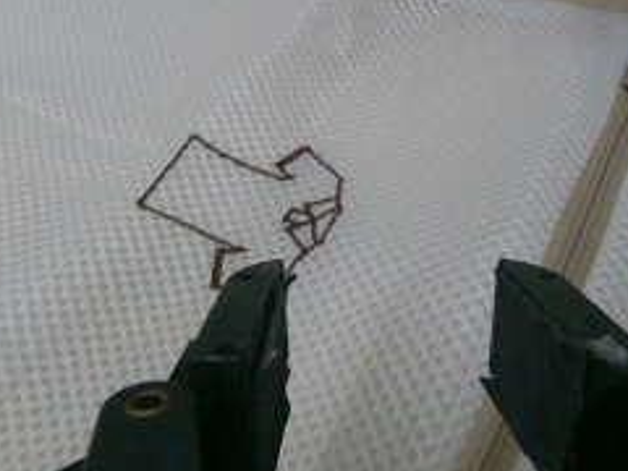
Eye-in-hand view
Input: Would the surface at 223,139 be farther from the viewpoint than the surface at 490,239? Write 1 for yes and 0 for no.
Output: 1
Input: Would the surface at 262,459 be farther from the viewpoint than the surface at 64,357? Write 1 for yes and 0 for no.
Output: 0
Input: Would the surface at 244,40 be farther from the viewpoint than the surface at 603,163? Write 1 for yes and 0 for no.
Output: 1
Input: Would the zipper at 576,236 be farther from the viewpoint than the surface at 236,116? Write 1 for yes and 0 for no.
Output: 0
